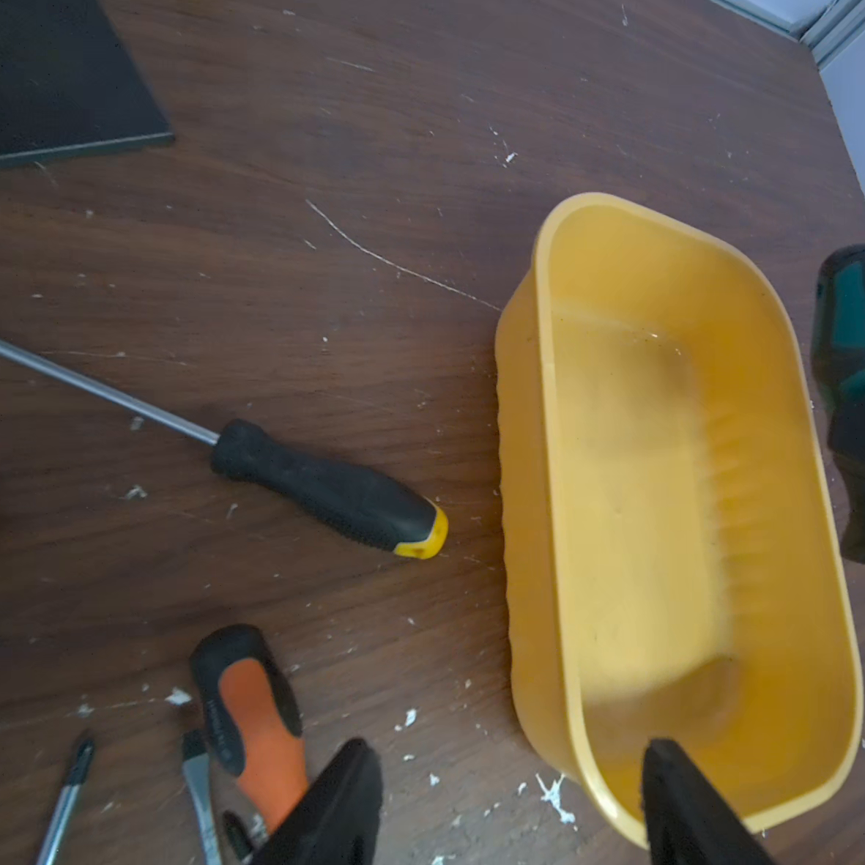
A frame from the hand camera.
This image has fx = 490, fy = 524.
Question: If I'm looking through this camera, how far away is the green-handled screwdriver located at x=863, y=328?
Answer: Approximately 175 mm.

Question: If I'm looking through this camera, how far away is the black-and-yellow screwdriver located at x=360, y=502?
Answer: Approximately 182 mm.

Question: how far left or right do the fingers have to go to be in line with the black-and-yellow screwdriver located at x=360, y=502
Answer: Left: 53 mm.

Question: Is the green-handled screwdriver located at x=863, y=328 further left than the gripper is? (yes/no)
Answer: No.

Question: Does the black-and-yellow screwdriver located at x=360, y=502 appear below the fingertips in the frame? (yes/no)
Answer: No.

